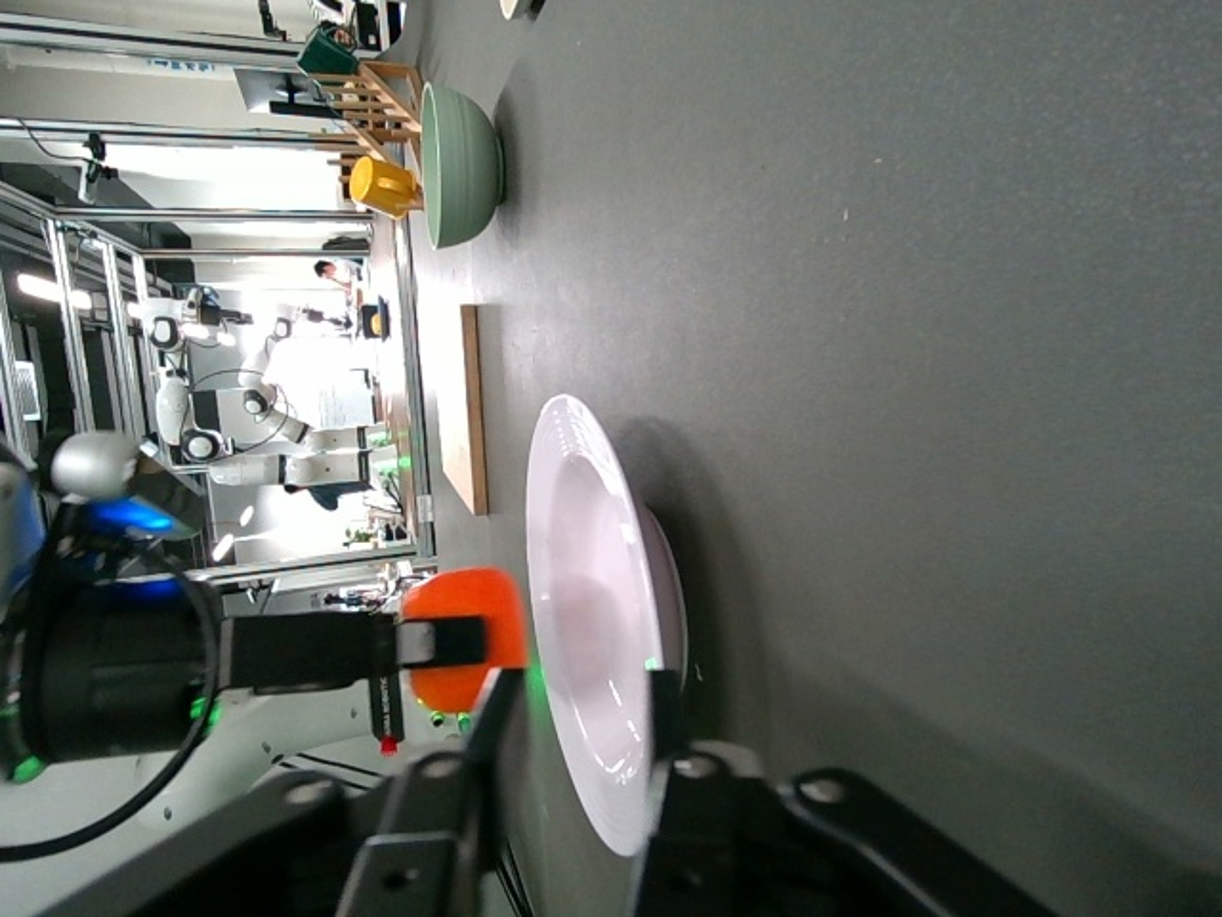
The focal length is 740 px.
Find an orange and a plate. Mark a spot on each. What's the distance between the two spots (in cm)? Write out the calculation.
Orange: pixel (491, 600), depth ~ 37.8 cm
Plate: pixel (583, 574), depth ~ 42.6 cm
Offset in the image plane ~ 4.5 cm
Depth offset = 42.6 - 37.8 = 4.8 cm
Straight-line distance = sqrt(offset in the image plane**2 + depth offset**2) = sqrt(4.5**2 + 4.8**2) = 6.6 cm
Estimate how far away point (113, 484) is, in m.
0.340
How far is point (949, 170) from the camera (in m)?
0.166
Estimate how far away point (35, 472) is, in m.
0.341
